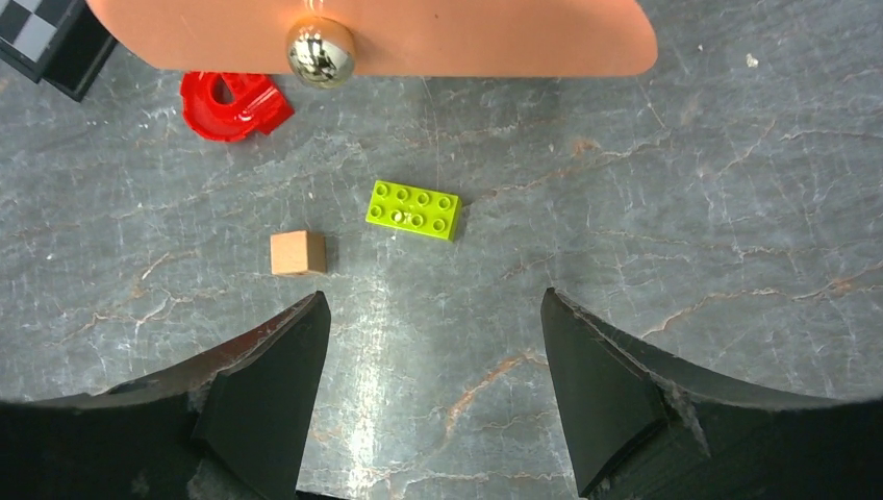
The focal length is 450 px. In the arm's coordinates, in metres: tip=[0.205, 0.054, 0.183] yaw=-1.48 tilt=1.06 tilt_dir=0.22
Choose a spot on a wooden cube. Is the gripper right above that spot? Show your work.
Wooden cube: at (296, 247)
Where the gripper would land: (493, 312)
Error right in the image: about -0.138 m
Error up in the image: about 0.047 m
Image right, in the arm's axes = (cos(yaw), sin(yaw)) = (cos(-1.48), sin(-1.48)) = (0.091, -0.996)
Image up, in the arm's axes = (-sin(yaw), cos(yaw)) = (0.996, 0.091)
Move = error right * image right + error up * image up = -0.138 * (0.091, -0.996) + 0.047 * (0.996, 0.091) = (0.034, 0.142) m
New position = tip + move = (0.205, 0.054) + (0.034, 0.142) = (0.239, 0.196) m
Length of the move = sqrt(0.034^2 + 0.142^2) = 0.146 m
Lined up (within 0.02 m)? 0.146 >= 0.02, so no
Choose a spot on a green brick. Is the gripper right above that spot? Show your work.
Green brick: at (418, 210)
Where the gripper would land: (493, 312)
Error right in the image: about -0.051 m
Error up in the image: about 0.072 m
Image right, in the arm's axes = (cos(yaw), sin(yaw)) = (cos(-1.48), sin(-1.48)) = (0.091, -0.996)
Image up, in the arm's axes = (-sin(yaw), cos(yaw)) = (0.996, 0.091)
Move = error right * image right + error up * image up = -0.051 * (0.091, -0.996) + 0.072 * (0.996, 0.091) = (0.067, 0.057) m
New position = tip + move = (0.205, 0.054) + (0.067, 0.057) = (0.272, 0.111) m
Length of the move = sqrt(0.067^2 + 0.057^2) = 0.088 m
Lined up (within 0.02 m)? 0.088 >= 0.02, so no
